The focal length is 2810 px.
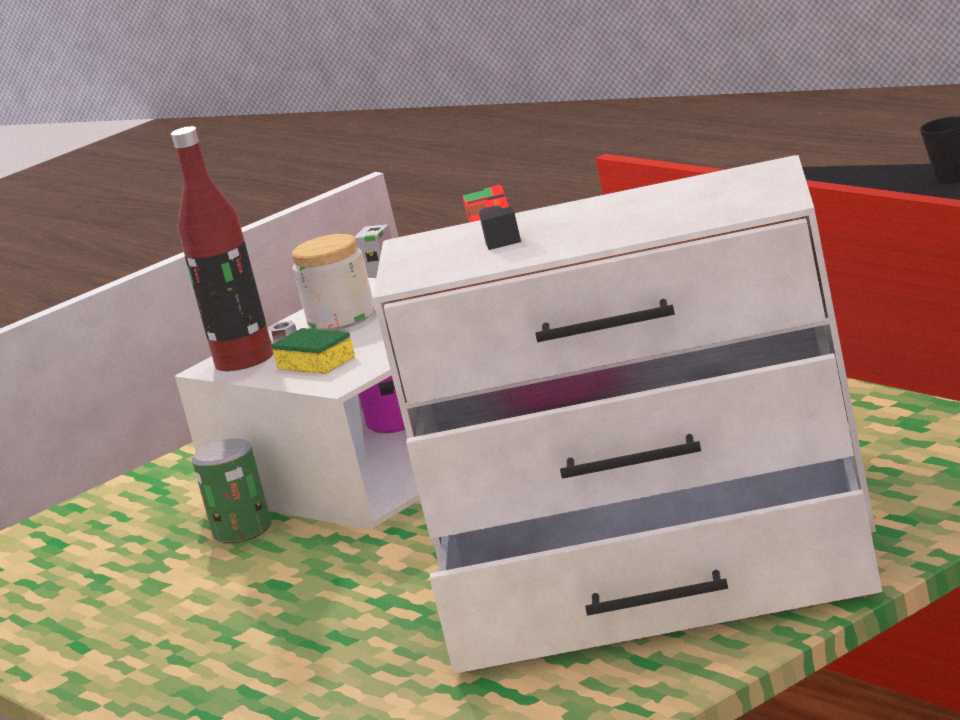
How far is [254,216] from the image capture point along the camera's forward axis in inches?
283.82

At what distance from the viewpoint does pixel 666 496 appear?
3051mm

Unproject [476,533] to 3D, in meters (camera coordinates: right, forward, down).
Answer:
(-0.004, 3.071, 0.189)

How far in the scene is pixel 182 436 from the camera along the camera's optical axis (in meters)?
4.027

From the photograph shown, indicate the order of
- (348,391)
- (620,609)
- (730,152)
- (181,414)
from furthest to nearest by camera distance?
(730,152) > (181,414) > (348,391) > (620,609)

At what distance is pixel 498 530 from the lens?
120.84 inches

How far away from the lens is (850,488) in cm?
290.5

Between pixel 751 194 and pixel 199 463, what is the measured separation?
0.791 metres

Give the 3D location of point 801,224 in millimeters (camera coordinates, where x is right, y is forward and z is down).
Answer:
(331, 2897, -140)

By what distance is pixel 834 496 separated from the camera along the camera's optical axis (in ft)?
9.301

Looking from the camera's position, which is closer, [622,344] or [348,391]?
[622,344]

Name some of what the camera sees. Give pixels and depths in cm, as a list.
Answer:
- can [231, 490]: 337.3 cm
- bottle [219, 265]: 342.6 cm

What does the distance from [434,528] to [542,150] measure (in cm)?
432.0

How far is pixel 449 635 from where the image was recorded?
9.484 feet

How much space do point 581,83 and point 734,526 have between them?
4799mm

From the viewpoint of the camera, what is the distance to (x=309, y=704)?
9.624 feet

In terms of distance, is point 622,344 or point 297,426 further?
point 297,426

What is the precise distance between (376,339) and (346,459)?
203 mm
